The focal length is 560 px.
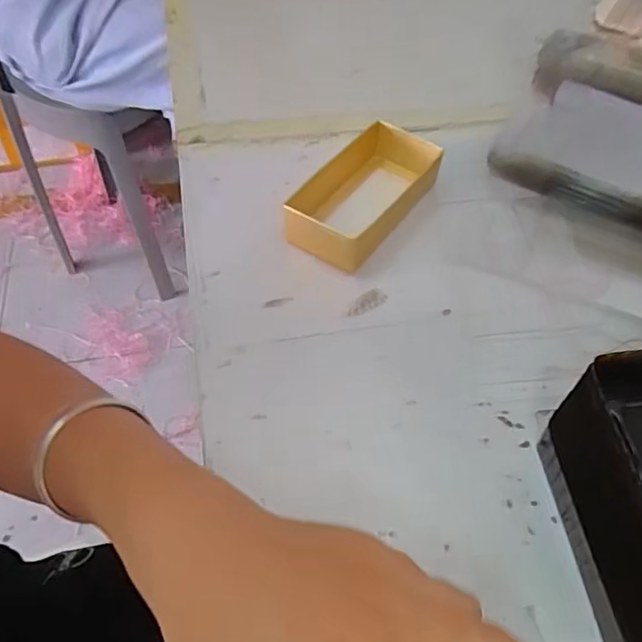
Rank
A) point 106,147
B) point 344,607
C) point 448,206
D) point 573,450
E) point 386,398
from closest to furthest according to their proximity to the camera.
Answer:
point 344,607 → point 573,450 → point 386,398 → point 448,206 → point 106,147

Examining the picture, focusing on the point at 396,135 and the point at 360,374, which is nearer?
the point at 360,374

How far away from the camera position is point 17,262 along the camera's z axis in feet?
4.502

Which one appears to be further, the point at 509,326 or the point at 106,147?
the point at 106,147

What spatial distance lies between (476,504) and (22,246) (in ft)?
4.526

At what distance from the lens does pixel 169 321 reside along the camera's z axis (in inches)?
49.21

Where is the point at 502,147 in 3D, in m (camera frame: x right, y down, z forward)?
(0.137, -0.129, 0.418)

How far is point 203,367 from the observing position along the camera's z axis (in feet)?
1.056

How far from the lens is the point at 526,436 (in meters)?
0.297

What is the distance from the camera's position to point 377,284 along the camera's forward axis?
0.362 m

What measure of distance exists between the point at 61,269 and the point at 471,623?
1.338m

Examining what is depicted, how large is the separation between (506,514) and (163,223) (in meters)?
1.334

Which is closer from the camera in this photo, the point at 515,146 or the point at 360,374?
the point at 360,374

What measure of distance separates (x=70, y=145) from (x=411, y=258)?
1354 millimetres

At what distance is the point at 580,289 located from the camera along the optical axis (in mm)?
360

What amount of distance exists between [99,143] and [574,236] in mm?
887

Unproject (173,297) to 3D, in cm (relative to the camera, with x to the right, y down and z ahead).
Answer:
(-32.5, -4.9, 128.7)

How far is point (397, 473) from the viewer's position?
28.7 cm

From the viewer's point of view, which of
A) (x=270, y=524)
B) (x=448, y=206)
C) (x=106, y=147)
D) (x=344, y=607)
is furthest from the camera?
(x=106, y=147)

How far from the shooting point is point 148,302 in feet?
4.238

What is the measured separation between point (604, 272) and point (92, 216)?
4.322 feet

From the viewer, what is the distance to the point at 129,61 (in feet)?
2.796

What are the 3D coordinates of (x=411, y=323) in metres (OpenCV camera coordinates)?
(0.057, 0.002, 0.346)
